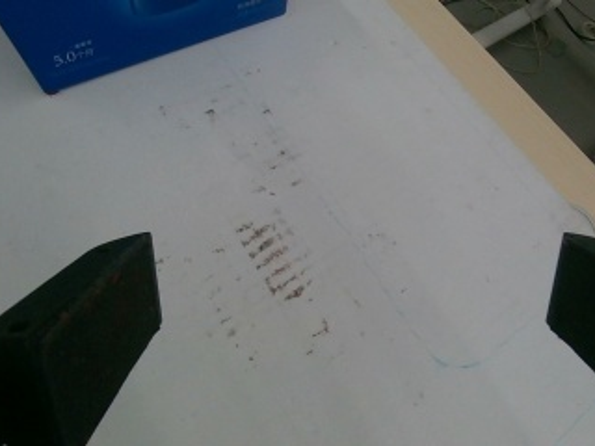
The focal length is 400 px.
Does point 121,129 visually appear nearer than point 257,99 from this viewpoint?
Yes

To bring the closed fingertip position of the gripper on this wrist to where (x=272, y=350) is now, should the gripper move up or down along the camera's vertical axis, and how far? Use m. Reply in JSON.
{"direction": "down", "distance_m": 0.083}

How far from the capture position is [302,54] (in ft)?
1.35

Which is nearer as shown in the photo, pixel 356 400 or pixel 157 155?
pixel 356 400

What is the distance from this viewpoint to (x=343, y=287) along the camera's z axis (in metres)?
0.32

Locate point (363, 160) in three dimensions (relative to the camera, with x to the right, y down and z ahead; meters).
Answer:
(0.060, -0.057, 0.366)

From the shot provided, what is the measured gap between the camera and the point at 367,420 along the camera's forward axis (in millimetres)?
277

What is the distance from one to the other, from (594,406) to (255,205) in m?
0.30

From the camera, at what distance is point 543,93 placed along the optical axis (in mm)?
1354

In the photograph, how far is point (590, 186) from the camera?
396mm

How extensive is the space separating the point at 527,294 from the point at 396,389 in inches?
5.51

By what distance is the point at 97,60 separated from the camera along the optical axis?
357 millimetres

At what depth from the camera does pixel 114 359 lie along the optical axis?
0.07 meters

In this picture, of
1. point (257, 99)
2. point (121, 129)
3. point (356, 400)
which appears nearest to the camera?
point (356, 400)

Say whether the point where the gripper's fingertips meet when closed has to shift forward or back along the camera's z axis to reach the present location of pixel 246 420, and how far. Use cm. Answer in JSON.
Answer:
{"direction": "forward", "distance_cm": 15.9}

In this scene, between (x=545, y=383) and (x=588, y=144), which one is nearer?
(x=545, y=383)

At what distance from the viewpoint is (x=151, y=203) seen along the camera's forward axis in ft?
1.08

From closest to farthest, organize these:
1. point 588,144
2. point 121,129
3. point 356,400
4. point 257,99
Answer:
point 356,400
point 121,129
point 257,99
point 588,144

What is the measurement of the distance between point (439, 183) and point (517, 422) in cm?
20.1

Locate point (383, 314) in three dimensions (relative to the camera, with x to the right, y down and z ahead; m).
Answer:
(0.067, 0.071, 0.310)

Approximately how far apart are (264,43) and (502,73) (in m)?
0.28

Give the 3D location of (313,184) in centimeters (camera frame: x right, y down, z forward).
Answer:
(1.4, -3.3, 35.0)

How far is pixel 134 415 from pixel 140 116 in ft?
0.80

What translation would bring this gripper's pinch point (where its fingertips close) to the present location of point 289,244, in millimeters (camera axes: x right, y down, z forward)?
(-20, 9, 213)

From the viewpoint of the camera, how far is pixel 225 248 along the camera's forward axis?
31.9cm

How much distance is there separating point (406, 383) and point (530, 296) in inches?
5.24

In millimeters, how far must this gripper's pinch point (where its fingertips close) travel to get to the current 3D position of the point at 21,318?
75
